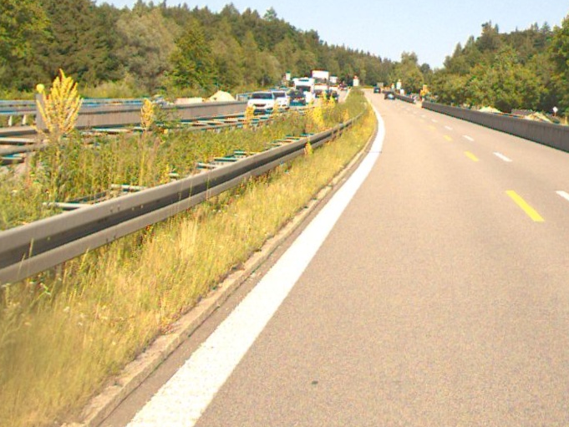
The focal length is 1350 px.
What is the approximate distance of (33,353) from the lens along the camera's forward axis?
7.13m

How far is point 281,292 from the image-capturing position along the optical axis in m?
11.1

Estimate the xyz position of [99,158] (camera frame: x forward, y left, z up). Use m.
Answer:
(12.57, 1.66, 0.48)

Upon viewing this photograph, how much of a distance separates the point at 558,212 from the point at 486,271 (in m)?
6.67

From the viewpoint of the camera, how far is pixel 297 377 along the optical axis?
7.73m

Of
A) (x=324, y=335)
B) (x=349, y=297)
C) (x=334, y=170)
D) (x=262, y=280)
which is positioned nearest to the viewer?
(x=324, y=335)

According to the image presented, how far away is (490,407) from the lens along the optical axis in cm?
695

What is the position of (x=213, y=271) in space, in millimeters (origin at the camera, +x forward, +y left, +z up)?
(10354, 519, -407)

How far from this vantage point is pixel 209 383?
7.60 meters

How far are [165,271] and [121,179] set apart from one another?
78.2 inches

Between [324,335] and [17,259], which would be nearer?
[17,259]

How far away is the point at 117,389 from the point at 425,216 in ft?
37.5

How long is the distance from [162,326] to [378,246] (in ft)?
20.4

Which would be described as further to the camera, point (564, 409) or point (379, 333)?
point (379, 333)

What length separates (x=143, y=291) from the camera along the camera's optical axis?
829 centimetres

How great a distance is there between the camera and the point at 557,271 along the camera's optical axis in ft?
40.1

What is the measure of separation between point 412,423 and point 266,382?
124 centimetres

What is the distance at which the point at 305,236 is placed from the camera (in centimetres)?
1561

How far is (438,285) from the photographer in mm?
11374

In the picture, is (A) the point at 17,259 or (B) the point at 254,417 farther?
(A) the point at 17,259

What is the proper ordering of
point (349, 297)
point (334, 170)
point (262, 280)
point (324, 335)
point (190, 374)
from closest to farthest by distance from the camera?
point (190, 374) → point (324, 335) → point (349, 297) → point (262, 280) → point (334, 170)

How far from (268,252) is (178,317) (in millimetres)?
4331

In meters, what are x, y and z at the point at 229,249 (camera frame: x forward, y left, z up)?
(11.92, 0.46, -0.29)
